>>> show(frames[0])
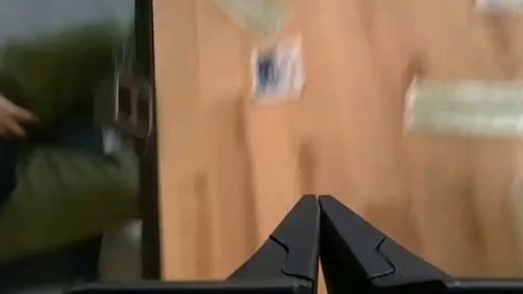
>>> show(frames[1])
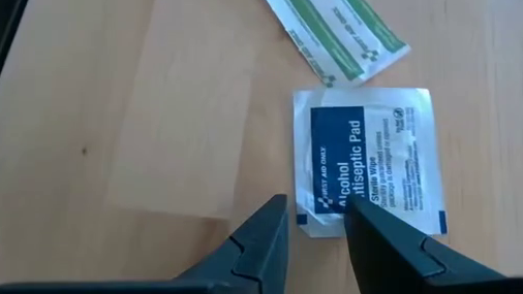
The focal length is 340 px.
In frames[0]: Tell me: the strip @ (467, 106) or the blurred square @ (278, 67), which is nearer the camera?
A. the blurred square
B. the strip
B
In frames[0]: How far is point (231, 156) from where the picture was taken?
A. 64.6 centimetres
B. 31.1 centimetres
B
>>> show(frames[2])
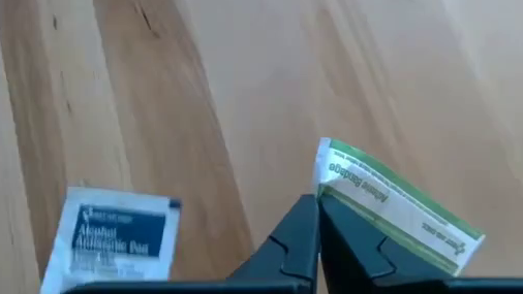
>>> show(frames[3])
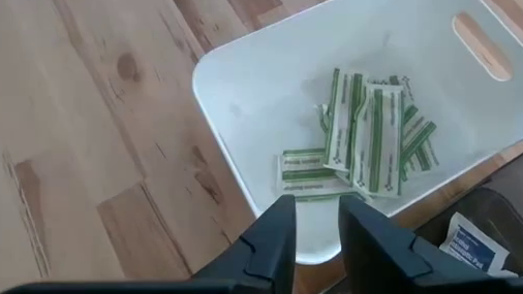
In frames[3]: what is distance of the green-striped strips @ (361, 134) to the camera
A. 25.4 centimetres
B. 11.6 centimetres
A
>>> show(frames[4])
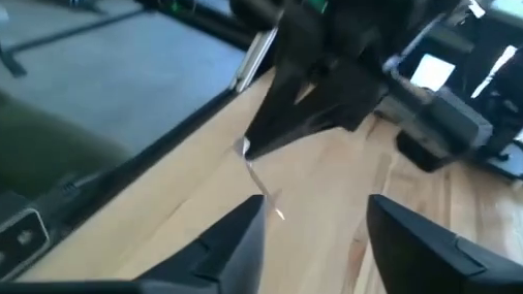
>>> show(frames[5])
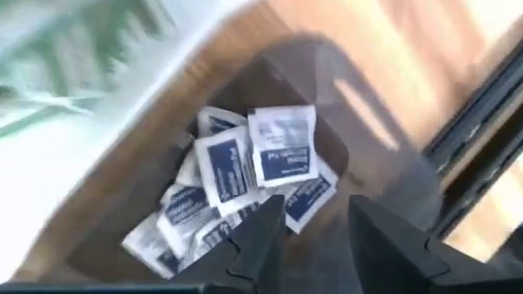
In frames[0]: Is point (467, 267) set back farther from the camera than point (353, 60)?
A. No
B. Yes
A
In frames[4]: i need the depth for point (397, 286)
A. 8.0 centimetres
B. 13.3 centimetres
A
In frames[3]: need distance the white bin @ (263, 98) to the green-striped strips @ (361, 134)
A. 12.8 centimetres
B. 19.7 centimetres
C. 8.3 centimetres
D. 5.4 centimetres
C
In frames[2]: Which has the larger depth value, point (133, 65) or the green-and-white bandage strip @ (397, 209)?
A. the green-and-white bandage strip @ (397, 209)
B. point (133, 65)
B
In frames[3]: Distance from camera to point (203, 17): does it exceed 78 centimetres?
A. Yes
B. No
B
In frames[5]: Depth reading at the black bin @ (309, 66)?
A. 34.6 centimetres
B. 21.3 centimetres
B
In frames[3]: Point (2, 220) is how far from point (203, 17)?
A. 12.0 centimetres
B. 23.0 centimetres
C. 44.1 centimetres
B
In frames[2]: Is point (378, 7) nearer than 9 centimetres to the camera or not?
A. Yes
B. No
B
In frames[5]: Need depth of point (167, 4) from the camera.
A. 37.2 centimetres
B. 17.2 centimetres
B
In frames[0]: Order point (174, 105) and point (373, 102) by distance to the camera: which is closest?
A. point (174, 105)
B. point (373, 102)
B
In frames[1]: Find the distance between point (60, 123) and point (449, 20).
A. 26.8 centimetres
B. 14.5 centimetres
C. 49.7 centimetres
B
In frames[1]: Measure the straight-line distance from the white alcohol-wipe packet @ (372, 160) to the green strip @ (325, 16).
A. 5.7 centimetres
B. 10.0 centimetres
A
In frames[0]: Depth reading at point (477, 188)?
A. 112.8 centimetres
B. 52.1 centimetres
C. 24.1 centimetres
C
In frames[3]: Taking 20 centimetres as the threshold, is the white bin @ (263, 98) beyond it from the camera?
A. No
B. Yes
B
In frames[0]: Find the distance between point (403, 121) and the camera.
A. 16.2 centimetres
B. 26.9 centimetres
B
